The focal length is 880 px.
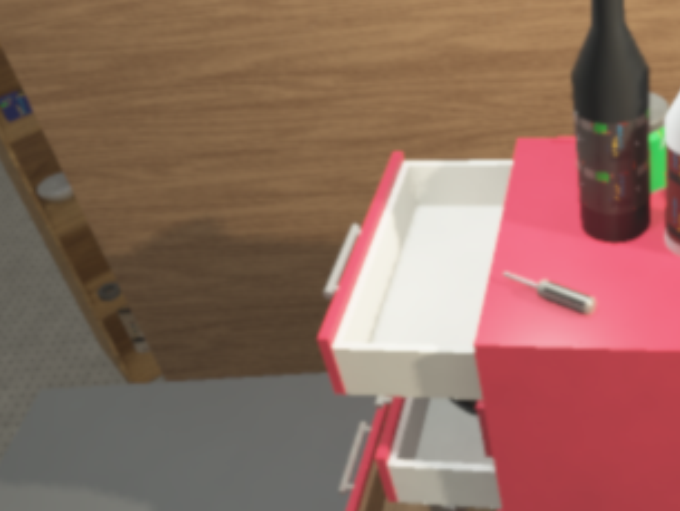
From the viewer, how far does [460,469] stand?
3.264ft

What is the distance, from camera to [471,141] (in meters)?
1.582

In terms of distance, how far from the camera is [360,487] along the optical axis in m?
1.225

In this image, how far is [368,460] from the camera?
1255 millimetres

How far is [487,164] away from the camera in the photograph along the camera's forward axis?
3.613 ft

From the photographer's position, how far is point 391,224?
1070mm

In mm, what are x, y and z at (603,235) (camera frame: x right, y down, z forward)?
(275, -20, 897)

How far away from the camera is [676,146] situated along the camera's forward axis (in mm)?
783

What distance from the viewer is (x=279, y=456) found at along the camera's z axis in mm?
1421

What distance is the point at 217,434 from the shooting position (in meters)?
1.487

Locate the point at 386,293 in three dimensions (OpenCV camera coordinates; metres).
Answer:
(0.056, 0.045, 1.058)
